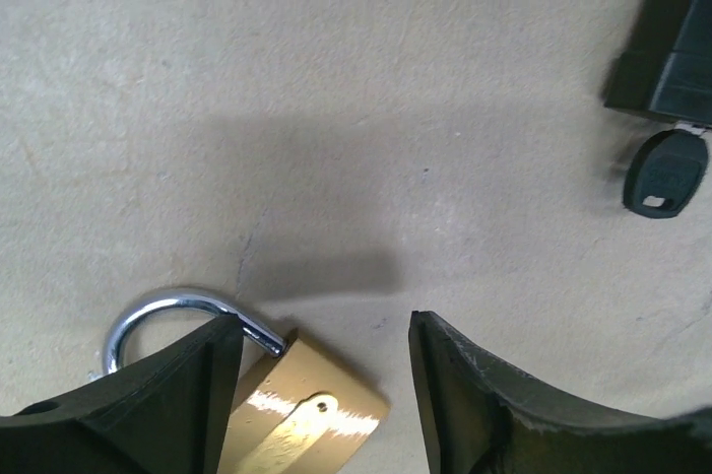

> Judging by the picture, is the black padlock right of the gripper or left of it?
right
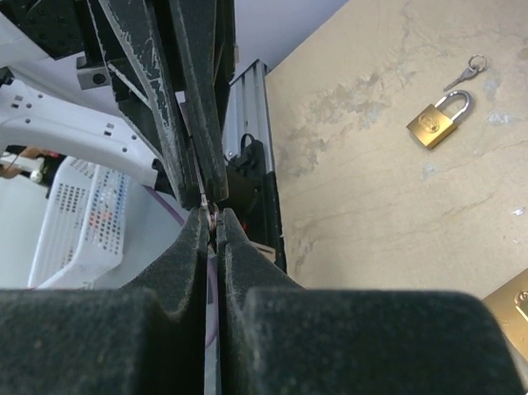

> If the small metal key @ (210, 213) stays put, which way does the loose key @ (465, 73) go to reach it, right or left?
left
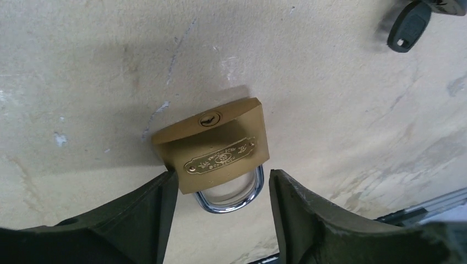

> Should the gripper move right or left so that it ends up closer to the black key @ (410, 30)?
right
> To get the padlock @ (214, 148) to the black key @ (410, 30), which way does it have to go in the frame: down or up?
up
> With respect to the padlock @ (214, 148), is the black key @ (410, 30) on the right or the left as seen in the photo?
right
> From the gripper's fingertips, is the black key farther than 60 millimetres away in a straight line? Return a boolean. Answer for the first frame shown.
true
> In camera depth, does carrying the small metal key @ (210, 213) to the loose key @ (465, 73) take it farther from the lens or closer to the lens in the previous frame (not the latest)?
farther
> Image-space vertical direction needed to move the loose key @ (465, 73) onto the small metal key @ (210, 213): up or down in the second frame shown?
down
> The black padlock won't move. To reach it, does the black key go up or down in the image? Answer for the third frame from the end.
up
